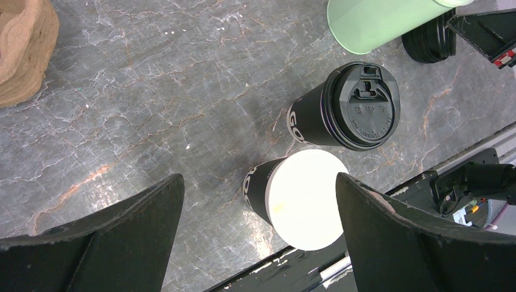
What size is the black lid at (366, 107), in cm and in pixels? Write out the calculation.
Real size ≈ 7.9 cm
Edge pixels: (366, 63), (366, 146)
Size in the image = 146 - 63 = 83 px
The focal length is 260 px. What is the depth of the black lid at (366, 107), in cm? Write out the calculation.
Depth = focal length · real size / size in the image = 260 · 7.9 / 83 = 24.7 cm
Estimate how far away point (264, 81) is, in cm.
34.1
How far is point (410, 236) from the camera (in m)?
0.07
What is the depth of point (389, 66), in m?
0.43
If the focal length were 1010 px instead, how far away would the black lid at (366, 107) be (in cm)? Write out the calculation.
Depth = focal length · real size / size in the image = 1010 · 7.9 / 83 = 96.1 cm
